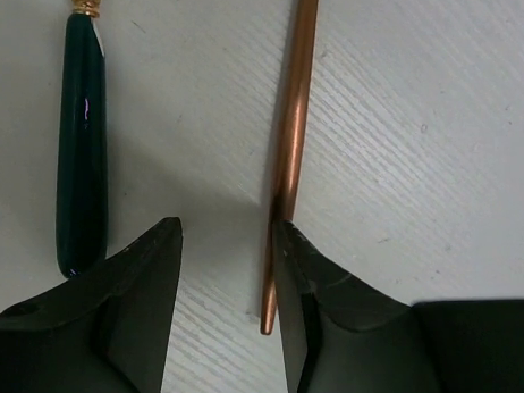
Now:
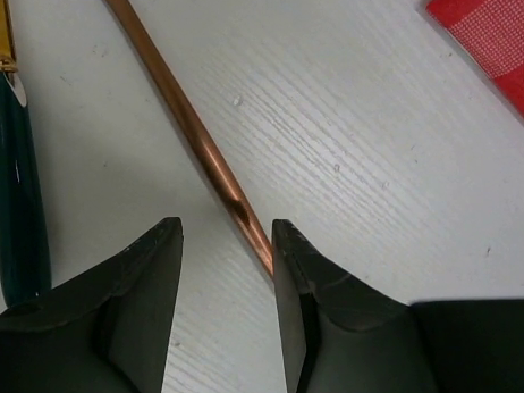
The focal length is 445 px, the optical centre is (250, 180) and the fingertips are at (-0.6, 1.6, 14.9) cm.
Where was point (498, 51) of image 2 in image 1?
out of view
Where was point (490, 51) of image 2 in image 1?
out of view
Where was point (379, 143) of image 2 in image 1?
[471, 102]
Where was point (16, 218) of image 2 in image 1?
[83, 178]
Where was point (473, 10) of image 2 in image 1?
out of view
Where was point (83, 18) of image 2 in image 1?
out of view
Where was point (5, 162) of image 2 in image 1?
[74, 117]
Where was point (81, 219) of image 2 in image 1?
[145, 183]
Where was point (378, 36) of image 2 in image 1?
out of view
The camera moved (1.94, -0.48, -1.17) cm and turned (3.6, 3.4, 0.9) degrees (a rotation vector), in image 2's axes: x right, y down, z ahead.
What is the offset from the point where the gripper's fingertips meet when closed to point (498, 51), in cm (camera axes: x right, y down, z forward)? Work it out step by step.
Same point in image 1: out of view, so can't triangulate
Depth ≈ 17.9 cm
Right of the camera = (x - centre x) * depth / focal length = (498 - 250) * 17.9 / 445 = 10.0 cm
Down from the camera = (y - centre y) * depth / focal length = (51 - 180) * 17.9 / 445 = -5.2 cm
From the fingertips = (right, down, depth) - fingertips = (10.0, -5.2, 17.9) - (-0.6, 1.6, 14.9) = (10.6, -6.8, 3.0) cm
Between the fingers? no
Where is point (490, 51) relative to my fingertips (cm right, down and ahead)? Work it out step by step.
Same point in image 1: out of view, so can't triangulate
Depth ≈ 18.0 cm
Right of the camera = (x - centre x) * depth / focal length = (490 - 250) * 18.0 / 445 = 9.7 cm
Down from the camera = (y - centre y) * depth / focal length = (51 - 180) * 18.0 / 445 = -5.2 cm
From the fingertips = (right, down, depth) - fingertips = (9.7, -5.2, 18.0) - (-0.6, 1.6, 14.9) = (10.3, -6.8, 3.1) cm
Between the fingers? no
